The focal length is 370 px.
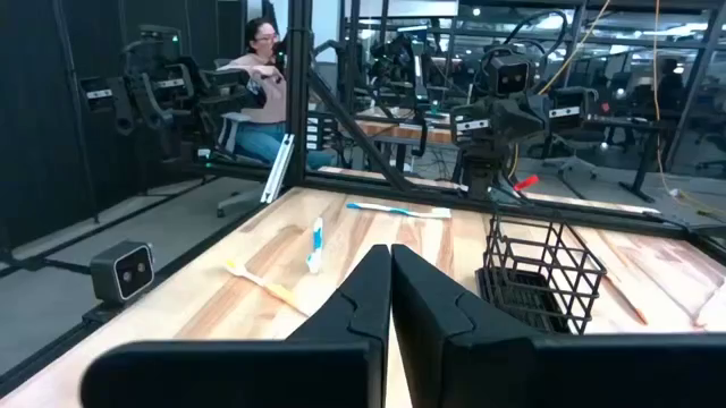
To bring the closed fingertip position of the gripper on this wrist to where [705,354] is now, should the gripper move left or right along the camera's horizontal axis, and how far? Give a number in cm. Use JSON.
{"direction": "right", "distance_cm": 2.2}

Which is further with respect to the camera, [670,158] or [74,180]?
[670,158]

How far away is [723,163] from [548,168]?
6.040ft

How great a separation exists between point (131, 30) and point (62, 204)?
4.117ft

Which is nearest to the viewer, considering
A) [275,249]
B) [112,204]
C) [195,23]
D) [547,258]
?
[275,249]

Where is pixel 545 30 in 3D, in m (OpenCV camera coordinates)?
(2.168, -1.995, 4.296)

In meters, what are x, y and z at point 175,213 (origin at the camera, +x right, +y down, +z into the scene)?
(-1.297, 0.098, 2.570)

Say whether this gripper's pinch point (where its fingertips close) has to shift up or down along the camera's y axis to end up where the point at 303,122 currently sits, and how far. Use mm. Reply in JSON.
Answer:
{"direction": "up", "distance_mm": 167}

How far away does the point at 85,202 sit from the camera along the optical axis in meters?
2.32

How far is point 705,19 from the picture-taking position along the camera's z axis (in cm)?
391.7

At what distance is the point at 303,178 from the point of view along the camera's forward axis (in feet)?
2.50

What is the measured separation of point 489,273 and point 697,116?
5.31 m

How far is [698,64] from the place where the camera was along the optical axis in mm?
4006

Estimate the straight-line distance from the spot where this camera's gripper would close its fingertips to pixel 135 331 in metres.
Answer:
0.32

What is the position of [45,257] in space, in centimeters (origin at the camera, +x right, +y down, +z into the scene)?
(-165.9, 30.8, 192.3)

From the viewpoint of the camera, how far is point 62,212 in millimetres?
2178

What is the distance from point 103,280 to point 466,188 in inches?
23.25

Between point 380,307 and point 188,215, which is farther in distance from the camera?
point 188,215

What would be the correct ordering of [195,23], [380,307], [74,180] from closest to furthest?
[380,307]
[74,180]
[195,23]

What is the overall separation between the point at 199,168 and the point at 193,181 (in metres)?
2.71

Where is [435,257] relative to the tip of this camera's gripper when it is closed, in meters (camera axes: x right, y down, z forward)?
(0.092, 0.062, 0.399)

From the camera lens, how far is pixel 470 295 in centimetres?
7.3

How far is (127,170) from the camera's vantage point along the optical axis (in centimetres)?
266.0

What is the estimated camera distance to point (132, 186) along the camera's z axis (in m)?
2.71

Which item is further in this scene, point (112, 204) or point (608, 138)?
point (608, 138)

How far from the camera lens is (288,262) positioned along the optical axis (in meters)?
0.47

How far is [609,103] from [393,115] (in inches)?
144.57
